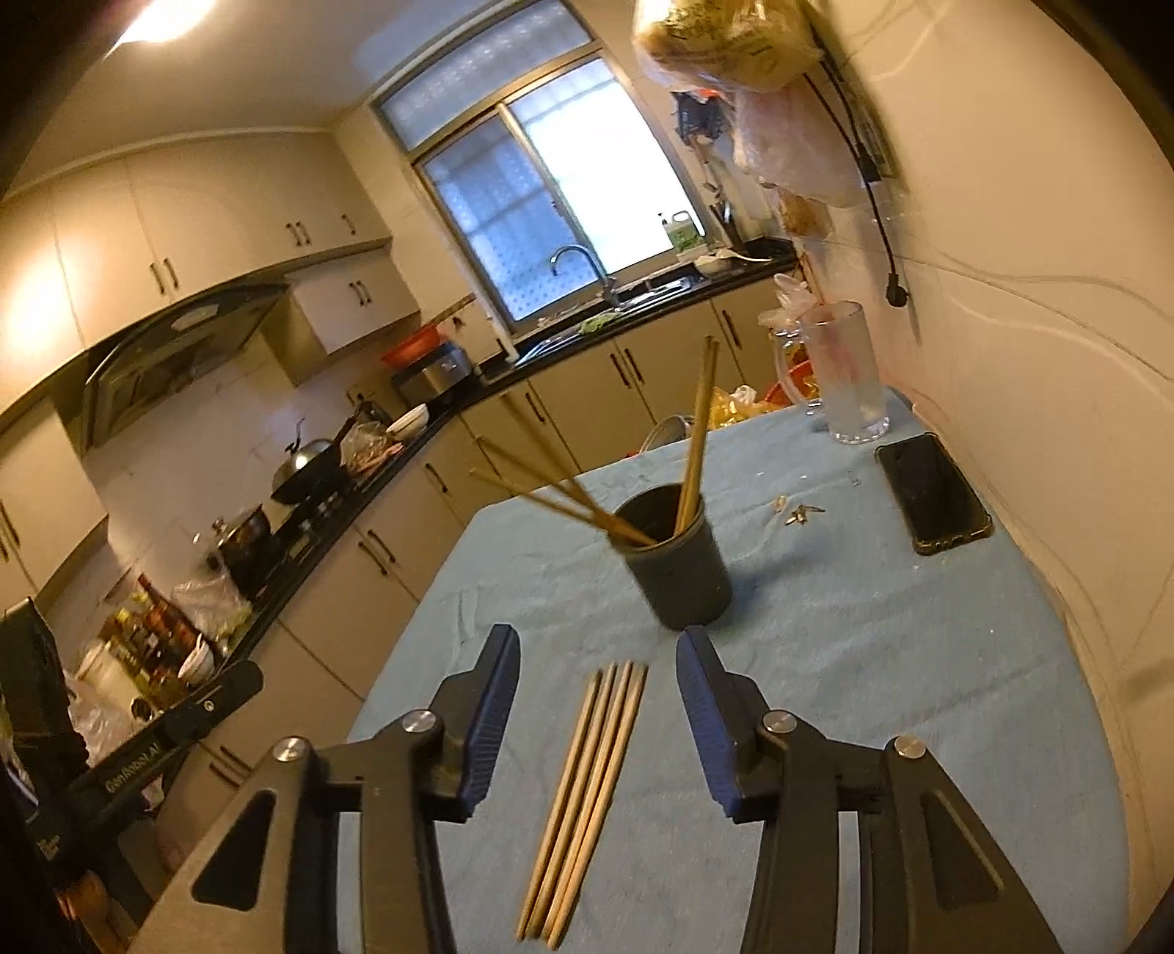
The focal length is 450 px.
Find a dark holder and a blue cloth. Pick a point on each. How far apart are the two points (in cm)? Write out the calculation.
Dark holder: pixel (682, 577), depth ≈ 33.7 cm
Blue cloth: pixel (858, 634), depth ≈ 28.1 cm
Gap across the image ≈ 13.1 cm
Depth gap = 33.7 - 28.1 = 5.6 cm
Straight-line distance = √(gap across the image² + depth gap²) = √(13.1² + 5.6²) = 14.2 cm
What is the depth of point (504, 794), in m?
0.306
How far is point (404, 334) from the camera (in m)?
2.127
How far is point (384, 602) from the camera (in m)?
1.227
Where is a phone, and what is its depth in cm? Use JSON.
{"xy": [943, 511], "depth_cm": 30.5}
